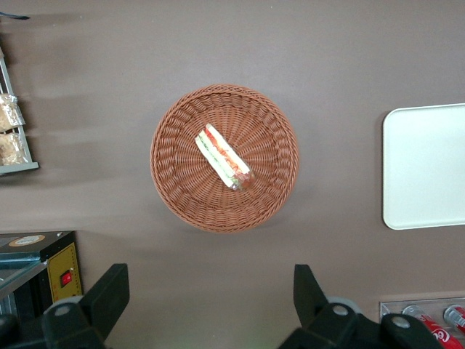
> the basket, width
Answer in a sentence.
The true width of the basket is 293 millimeters.
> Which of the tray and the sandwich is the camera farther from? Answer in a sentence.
Measured from the camera, the farther of the tray and the sandwich is the tray.
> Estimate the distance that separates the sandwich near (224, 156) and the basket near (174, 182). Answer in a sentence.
distance from the sandwich to the basket is roughly 148 millimeters
